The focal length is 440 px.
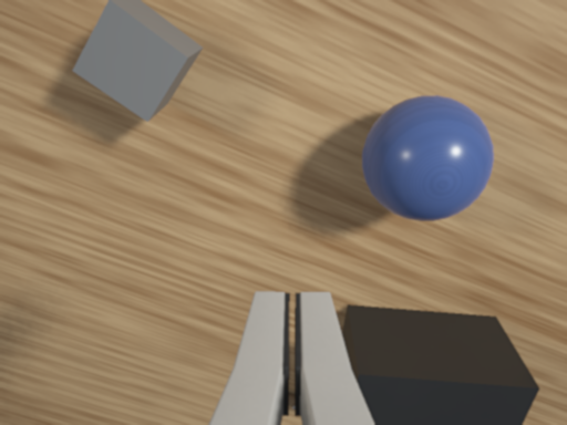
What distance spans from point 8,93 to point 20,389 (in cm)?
21.6

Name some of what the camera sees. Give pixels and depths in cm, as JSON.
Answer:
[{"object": "ball", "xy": [428, 158], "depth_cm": 17.6}, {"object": "block", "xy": [136, 56], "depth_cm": 18.1}]

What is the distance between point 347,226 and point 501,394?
118 mm

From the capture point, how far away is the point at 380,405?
23.7 cm

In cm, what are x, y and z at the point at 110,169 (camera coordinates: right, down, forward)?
(-9.4, -2.3, 24.0)

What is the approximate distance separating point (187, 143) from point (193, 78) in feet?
0.111

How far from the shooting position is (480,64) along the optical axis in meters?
0.211

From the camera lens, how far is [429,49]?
0.208m

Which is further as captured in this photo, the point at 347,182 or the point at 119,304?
the point at 119,304

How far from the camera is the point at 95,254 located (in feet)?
0.869

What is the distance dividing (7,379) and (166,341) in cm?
12.4

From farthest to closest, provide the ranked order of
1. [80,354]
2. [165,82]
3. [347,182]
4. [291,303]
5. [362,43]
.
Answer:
[80,354] → [291,303] → [347,182] → [362,43] → [165,82]

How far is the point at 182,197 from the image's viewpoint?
24.7 cm

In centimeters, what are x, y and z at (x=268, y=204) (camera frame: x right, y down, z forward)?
(-0.8, -0.5, 24.7)

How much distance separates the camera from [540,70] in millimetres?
211

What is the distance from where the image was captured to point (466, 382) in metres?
0.228

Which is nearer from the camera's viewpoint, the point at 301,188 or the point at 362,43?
the point at 362,43

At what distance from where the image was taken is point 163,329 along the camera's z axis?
290mm
